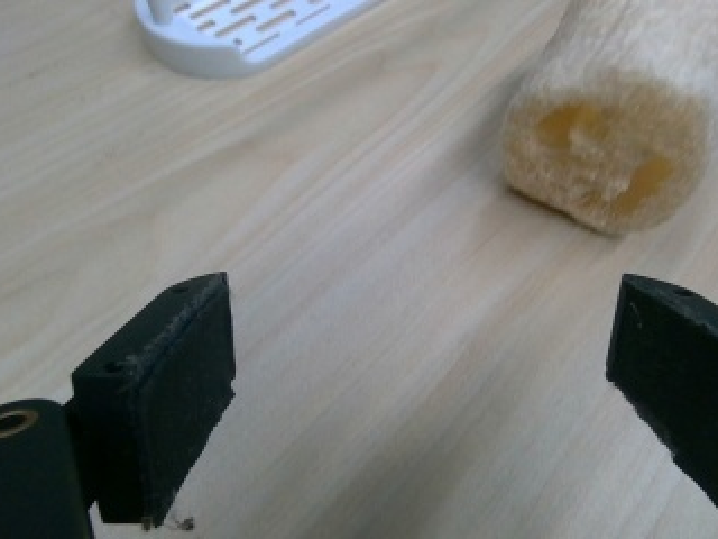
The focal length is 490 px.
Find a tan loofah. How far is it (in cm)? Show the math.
Location: (618, 104)
Endpoints: (535, 71), (716, 132)
Apparent size = √((716 − 535)² + (132 − 71)²) = 191 px
Actual size ≈ 5.0 cm
Depth = focal length × actual size ÷ apparent size = 490 × 5.0 ÷ 191 = 12.8 cm
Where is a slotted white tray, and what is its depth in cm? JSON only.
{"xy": [216, 39], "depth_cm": 19.1}
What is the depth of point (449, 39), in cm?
22.6
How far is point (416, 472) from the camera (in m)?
0.130
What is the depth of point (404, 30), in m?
0.227
